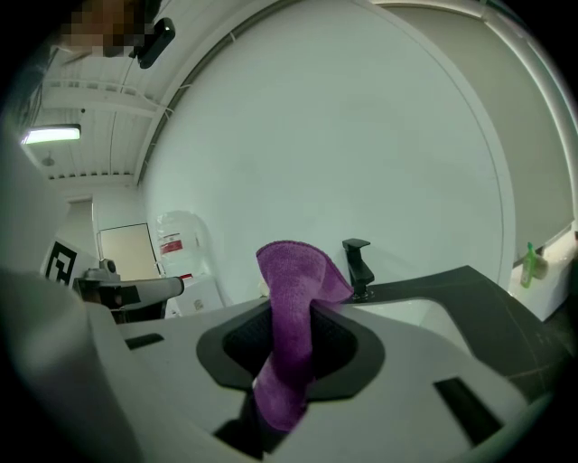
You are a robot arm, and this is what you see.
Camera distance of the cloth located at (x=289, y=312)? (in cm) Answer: 8.4 centimeters.
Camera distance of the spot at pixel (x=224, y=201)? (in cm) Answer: 69.2 centimeters.
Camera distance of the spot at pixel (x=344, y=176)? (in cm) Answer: 41.8 centimeters.
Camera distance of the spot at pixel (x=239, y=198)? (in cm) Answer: 63.8 centimeters.
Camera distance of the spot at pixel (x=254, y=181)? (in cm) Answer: 58.4 centimeters.
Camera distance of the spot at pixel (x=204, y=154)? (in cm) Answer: 73.5 centimeters.
